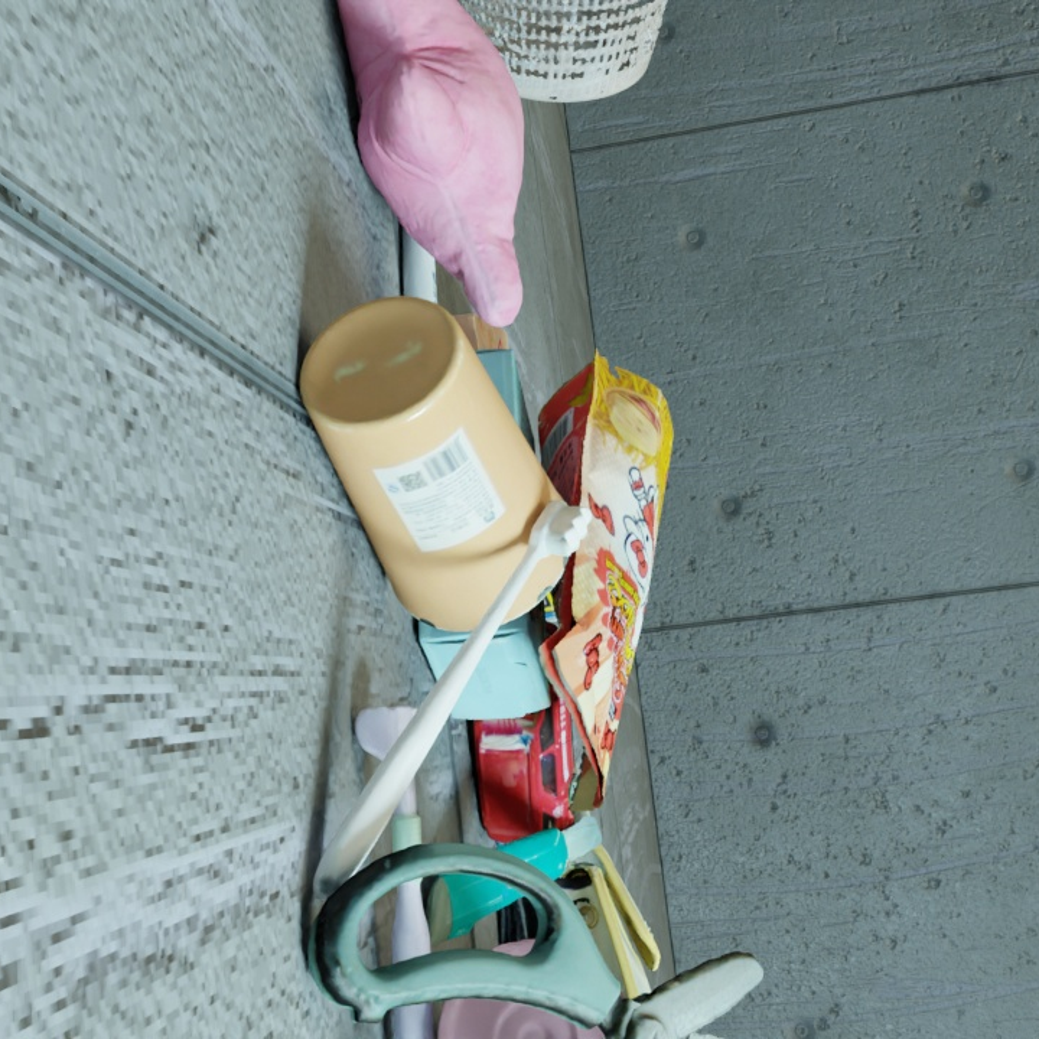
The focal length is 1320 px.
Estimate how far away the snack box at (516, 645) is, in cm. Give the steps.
Opposite edges: (479, 349), (502, 718)
Real size across the view ≈ 18.1 cm
Size in the image = √((502 − 479)² + (718 − 349)²) = 370 px
Distance = focal length × real size ÷ size in the image = 1320 × 18.1 ÷ 370 = 64.6 cm
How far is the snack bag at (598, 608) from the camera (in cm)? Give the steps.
Opposite edges: (653, 384), (589, 806)
Real size across the view ≈ 20.8 cm
Size in the image = √((653 − 589)² + (806 − 384)²) = 427 px
Distance = focal length × real size ÷ size in the image = 1320 × 20.8 ÷ 427 = 64.3 cm
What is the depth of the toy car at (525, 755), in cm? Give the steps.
Opposite edges: (550, 685), (550, 827)
Real size across the view ≈ 7.3 cm
Size in the image = 827 − 685 = 142 px
Distance = focal length × real size ÷ size in the image = 1320 × 7.3 ÷ 142 = 67.9 cm
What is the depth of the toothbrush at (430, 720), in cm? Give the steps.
Opposite edges: (576, 506), (316, 894)
Real size across the view ≈ 15.6 cm
Size in the image = √((576 − 316)² + (894 − 506)²) = 467 px
Distance = focal length × real size ÷ size in the image = 1320 × 15.6 ÷ 467 = 44.1 cm
